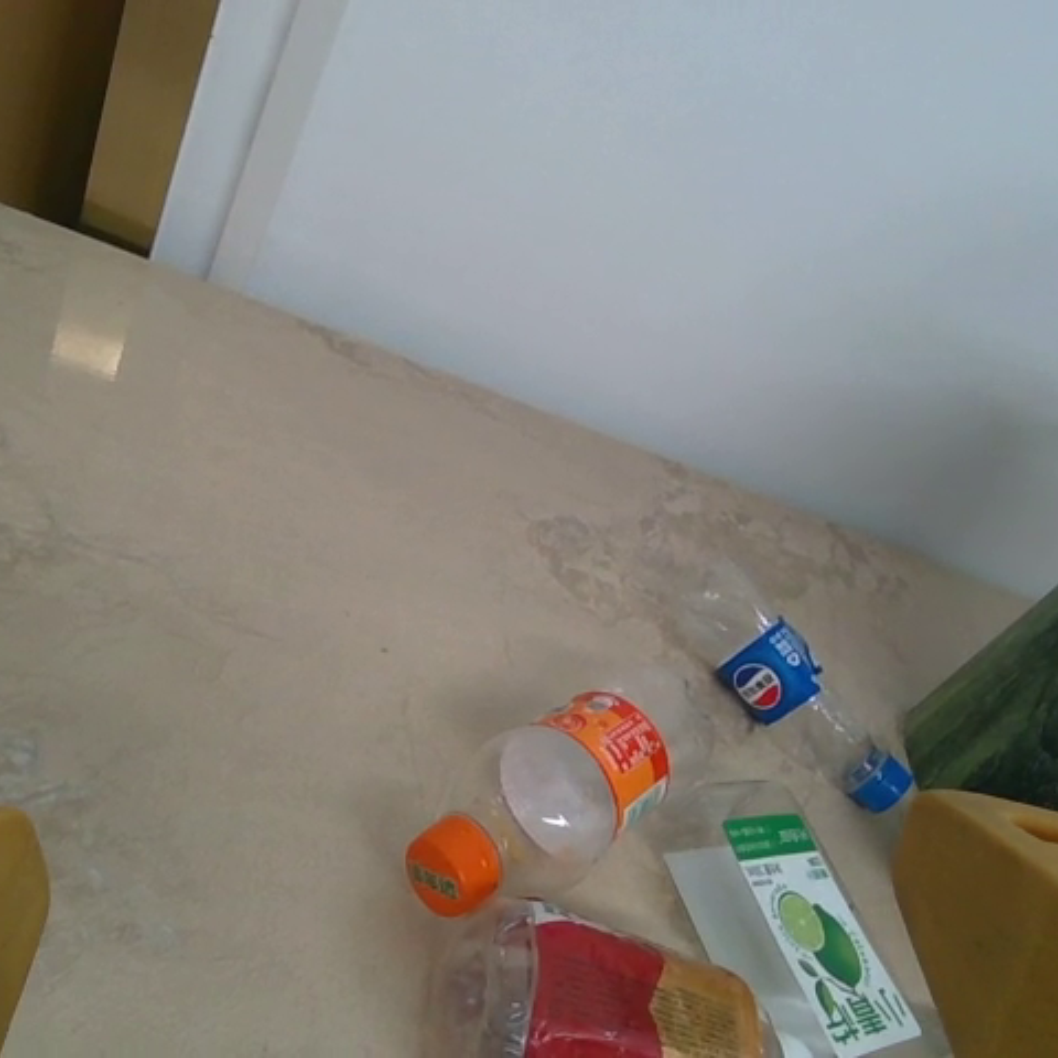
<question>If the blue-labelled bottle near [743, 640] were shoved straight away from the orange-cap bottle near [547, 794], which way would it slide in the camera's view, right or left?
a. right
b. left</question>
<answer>a. right</answer>
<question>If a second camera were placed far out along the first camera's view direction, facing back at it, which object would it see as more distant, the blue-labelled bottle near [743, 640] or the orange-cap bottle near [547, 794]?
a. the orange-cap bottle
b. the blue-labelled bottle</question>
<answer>a. the orange-cap bottle</answer>
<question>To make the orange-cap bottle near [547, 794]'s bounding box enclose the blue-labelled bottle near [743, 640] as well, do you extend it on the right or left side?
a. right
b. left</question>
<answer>a. right</answer>
